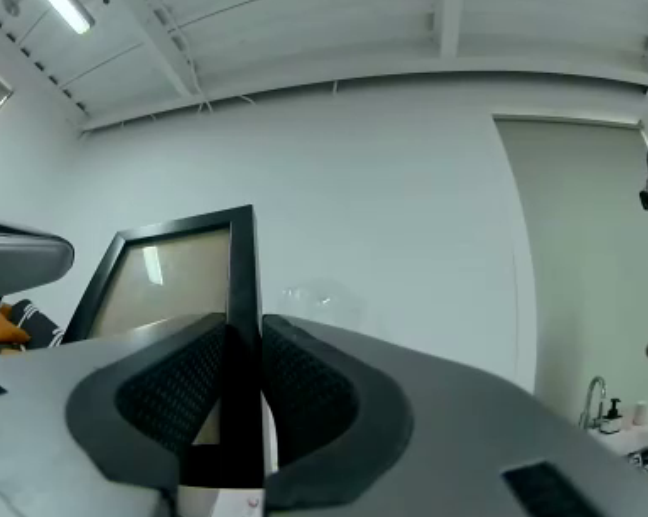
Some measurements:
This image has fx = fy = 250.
<question>Need to know the nearer one: the point at (203, 70) or the point at (447, 310).</question>
<answer>The point at (447, 310)</answer>
<question>Need to know the nearer one: the point at (324, 213) or the point at (36, 212).</question>
<answer>The point at (324, 213)</answer>
<question>Compute the depth of the point at (366, 41) in camera coordinates.</question>
<answer>1.31 m</answer>
